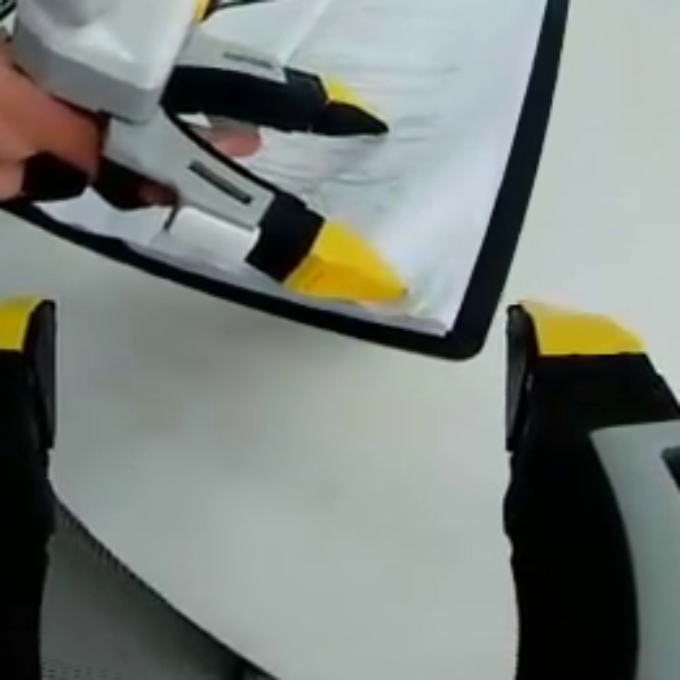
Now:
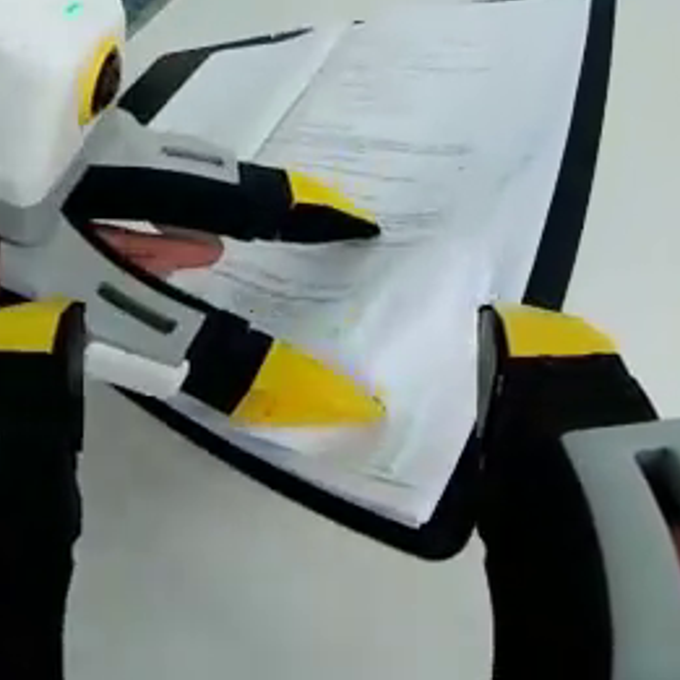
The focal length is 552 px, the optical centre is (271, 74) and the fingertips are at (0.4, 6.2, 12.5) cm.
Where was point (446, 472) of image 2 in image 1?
[460, 299]
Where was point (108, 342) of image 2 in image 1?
[200, 208]
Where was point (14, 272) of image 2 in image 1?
[122, 145]
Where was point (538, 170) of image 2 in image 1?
[508, 93]
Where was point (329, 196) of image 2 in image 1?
[354, 98]
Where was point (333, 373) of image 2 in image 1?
[366, 249]
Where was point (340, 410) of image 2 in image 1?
[373, 282]
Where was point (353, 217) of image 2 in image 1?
[370, 116]
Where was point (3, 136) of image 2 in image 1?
[137, 30]
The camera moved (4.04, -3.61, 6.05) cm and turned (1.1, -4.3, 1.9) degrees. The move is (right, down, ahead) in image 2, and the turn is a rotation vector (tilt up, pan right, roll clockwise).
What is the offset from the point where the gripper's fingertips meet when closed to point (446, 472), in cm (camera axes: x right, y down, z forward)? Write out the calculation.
In image 1: (460, 299)
Lens distortion: too large to triangulate
Depth by eye ≈ 13.3 cm
Right of the camera ≈ 5.5 cm
Down from the camera ≈ 12.5 cm
Offset = (right, down, depth) − fingertips = (5.5, 12.5, 13.3) − (0.4, 6.2, 12.5) = (5.1, 6.3, 0.8) cm
Is that point where the fingertips would close? no
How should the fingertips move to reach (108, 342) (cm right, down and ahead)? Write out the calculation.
In image 1: (200, 208)
Lens distortion: too large to triangulate
Depth by eye ≈ 14.1 cm
Right of the camera ≈ -4.7 cm
Down from the camera ≈ 7.7 cm
Offset = (right, down, depth) − fingertips = (-4.7, 7.7, 14.1) − (0.4, 6.2, 12.5) = (-5.1, 1.5, 1.6) cm
Is that point where the fingertips would close? no
